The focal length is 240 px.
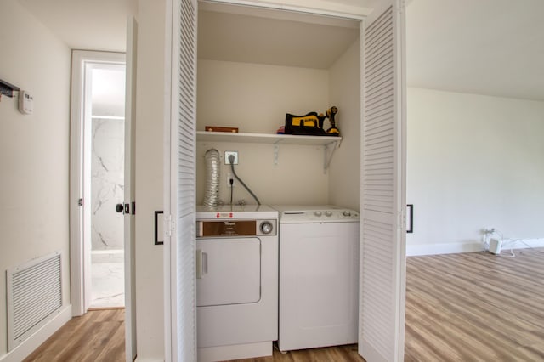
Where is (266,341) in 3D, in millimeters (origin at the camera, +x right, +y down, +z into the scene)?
(-40, 1158, 1709)

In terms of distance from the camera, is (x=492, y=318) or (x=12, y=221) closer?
(x=12, y=221)

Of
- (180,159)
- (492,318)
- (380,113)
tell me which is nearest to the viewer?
(180,159)

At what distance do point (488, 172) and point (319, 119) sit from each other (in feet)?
13.5

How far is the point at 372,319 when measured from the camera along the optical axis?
1.56 metres

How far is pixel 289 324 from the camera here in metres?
1.72

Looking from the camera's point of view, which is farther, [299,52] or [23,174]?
[299,52]

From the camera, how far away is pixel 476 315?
224 cm

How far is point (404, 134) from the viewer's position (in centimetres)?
135

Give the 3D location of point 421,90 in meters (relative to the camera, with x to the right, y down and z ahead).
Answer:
(2.52, -1.53, 4.00)

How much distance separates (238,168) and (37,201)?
1.61m

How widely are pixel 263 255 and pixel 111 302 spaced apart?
1959 millimetres

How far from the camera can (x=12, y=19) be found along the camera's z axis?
1.62 metres

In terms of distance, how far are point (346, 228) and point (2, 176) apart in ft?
7.77

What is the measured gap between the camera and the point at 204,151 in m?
2.31

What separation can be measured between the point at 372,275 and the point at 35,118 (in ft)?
9.00

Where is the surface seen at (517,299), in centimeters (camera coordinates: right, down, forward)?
(266, 129, 257)

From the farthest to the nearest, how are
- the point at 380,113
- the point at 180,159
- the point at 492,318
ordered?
the point at 492,318, the point at 380,113, the point at 180,159

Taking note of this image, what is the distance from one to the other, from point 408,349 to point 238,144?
223 centimetres

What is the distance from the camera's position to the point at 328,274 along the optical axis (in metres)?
1.77

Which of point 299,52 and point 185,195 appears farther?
point 299,52

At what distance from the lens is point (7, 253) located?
1.58m

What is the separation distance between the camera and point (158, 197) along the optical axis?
61.1 inches
